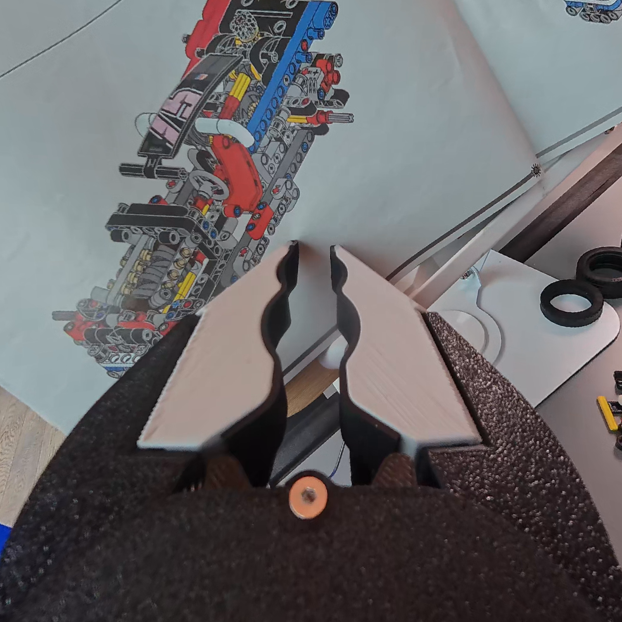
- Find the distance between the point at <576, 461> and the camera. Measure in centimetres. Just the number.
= 22.5
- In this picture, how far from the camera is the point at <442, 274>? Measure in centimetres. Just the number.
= 15.2
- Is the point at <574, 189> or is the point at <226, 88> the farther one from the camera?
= point at <574, 189>
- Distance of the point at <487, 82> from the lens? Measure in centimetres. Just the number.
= 14.0
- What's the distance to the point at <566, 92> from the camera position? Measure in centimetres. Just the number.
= 14.9
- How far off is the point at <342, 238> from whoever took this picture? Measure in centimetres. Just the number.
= 14.5
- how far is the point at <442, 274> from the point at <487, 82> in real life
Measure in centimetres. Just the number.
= 9.0
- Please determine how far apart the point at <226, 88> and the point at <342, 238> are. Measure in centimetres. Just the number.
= 7.6
